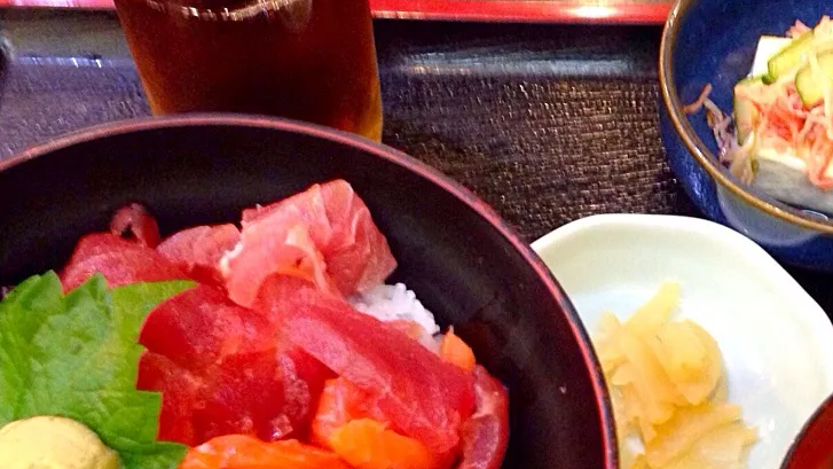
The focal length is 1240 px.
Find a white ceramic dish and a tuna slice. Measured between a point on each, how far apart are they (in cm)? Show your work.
White ceramic dish: pixel (748, 345), depth ≈ 35.6 cm
Tuna slice: pixel (375, 362), depth ≈ 27.8 cm
Difference across the image ≈ 9.6 cm
Depth difference = 35.6 - 27.8 = 7.8 cm
Straight-line distance = sqrt(difference across the image^2 + depth difference^2) = sqrt(9.6^2 + 7.8^2) = 12.4 cm
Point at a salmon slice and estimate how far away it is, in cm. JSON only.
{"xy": [265, 461], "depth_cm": 26.5}
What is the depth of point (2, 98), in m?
0.36
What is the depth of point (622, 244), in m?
0.36
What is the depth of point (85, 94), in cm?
36.9
